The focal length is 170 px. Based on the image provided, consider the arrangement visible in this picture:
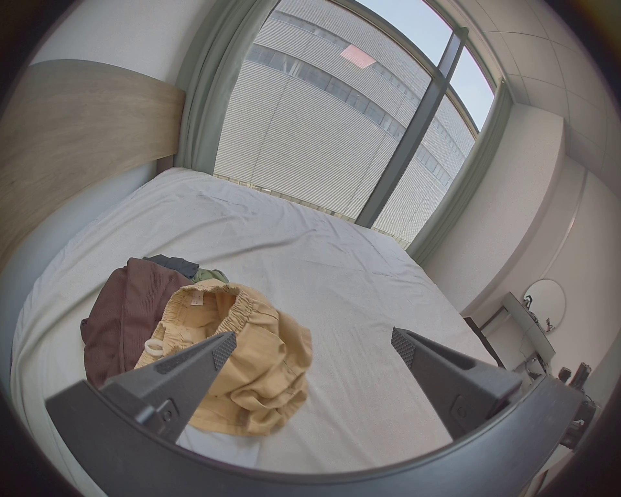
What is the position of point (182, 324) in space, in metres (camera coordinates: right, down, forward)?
(-0.223, 0.134, 0.235)

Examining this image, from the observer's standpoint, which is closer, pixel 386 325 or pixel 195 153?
pixel 386 325

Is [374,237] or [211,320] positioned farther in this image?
[374,237]

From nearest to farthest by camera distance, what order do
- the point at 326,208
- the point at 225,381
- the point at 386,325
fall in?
the point at 225,381, the point at 386,325, the point at 326,208

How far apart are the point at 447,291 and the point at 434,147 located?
1.53 metres

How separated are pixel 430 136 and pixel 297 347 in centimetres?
184.6

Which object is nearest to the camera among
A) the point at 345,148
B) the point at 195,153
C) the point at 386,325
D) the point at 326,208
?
the point at 386,325

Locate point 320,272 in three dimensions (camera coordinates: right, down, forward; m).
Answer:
(0.041, 0.089, 0.619)

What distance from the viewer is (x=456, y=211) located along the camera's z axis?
1.49 m

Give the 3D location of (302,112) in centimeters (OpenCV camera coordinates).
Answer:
(-5.0, -93.7, 95.8)

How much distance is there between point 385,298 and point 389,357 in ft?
0.91

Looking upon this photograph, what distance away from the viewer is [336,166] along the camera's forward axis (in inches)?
48.85

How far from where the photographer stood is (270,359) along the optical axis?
0.20 meters

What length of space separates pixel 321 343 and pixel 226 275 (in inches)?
11.95

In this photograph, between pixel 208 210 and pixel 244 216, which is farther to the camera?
pixel 244 216

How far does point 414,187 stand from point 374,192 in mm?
414

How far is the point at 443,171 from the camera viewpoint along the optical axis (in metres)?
1.34

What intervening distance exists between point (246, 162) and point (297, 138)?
400 mm

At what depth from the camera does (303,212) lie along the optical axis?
1079mm

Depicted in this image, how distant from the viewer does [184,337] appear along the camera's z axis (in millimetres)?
189

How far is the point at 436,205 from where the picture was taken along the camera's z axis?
1551 mm

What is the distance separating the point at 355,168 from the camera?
1.29 m

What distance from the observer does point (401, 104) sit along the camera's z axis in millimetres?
1017
